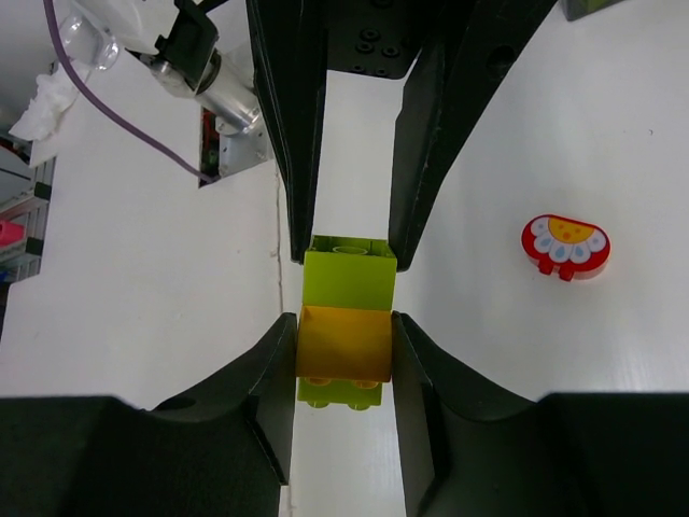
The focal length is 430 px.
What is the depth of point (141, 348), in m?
0.56
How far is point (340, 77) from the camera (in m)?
0.51
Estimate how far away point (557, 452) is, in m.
0.04
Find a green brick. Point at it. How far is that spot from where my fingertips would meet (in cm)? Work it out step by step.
Where the fingertips would meet: pixel (344, 325), depth ≈ 14.9 cm
Green brick: pixel (352, 277), depth ≈ 14.4 cm
Ahead = object depth - fingertip depth = 14.4 - 14.9 = -0.5 cm
Right of the fingertips ≈ 0.3 cm
Down from the fingertips ≈ -1.7 cm
Straight-line distance = sqrt(ahead^2 + right^2 + down^2) = sqrt((-0.5)^2 + 0.3^2 + (-1.7)^2) = 1.8 cm
